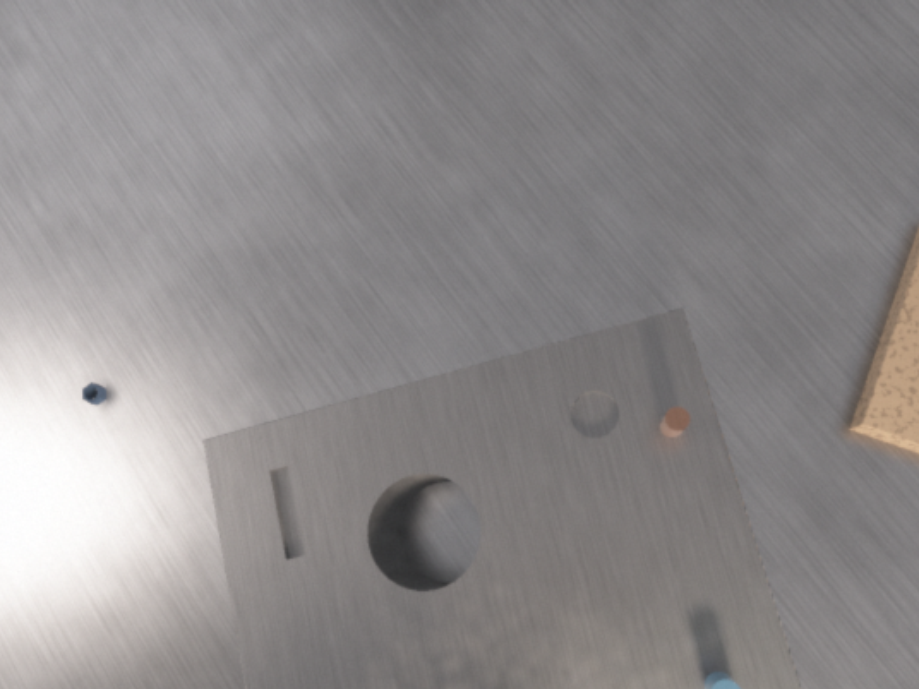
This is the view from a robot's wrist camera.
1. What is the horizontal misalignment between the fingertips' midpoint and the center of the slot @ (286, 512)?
Approximately 11.4 cm
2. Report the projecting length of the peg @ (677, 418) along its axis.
Approximately 1.9 cm
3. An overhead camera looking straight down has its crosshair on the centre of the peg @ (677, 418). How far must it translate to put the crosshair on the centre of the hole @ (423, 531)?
Approximately 10.5 cm
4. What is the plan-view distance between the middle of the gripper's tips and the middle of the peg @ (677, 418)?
Approximately 10.8 cm
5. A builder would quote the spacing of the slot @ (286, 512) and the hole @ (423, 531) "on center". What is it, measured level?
Approximately 5.7 cm
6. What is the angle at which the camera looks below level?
Approximately 72 deg
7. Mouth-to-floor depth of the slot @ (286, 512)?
Approximately 0.4 cm
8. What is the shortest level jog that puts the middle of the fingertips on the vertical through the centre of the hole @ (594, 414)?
Approximately 10.1 cm
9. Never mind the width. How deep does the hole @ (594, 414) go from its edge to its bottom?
Approximately 0.3 cm
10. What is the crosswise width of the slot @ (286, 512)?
Approximately 0.8 cm
